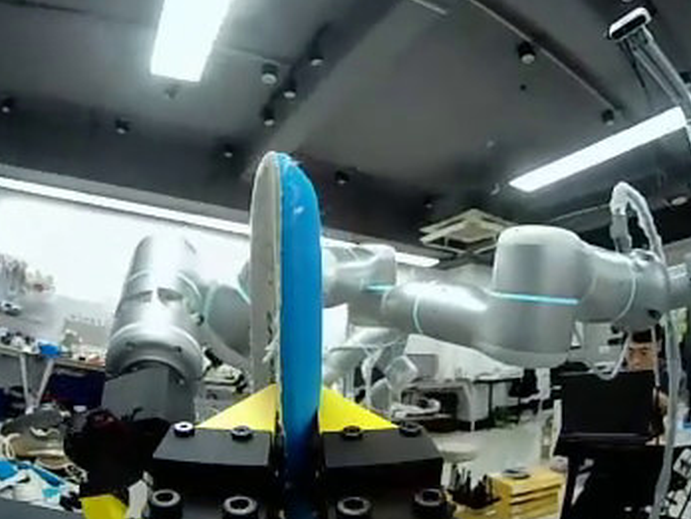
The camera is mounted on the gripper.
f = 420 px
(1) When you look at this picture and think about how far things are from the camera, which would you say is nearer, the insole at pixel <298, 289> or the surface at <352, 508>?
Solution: surface at <352, 508>
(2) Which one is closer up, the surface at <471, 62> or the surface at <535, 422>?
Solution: surface at <471, 62>
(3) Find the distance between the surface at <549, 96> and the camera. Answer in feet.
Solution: 11.2
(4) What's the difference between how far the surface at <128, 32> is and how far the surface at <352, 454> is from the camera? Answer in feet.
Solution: 8.6
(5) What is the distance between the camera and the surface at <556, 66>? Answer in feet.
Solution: 9.9
